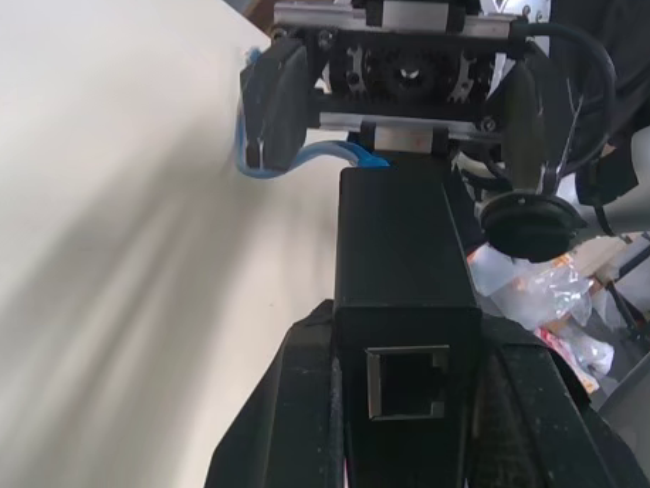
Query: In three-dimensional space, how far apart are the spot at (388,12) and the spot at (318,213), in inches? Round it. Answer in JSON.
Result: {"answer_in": 10}
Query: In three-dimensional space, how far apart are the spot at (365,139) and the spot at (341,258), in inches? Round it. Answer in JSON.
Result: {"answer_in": 4}
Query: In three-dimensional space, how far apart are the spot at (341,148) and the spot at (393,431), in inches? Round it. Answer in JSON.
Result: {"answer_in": 5}
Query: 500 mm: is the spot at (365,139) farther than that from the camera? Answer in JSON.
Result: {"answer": false}
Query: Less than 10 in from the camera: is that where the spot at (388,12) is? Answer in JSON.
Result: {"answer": true}
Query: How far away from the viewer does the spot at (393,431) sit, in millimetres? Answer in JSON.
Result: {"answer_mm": 83}
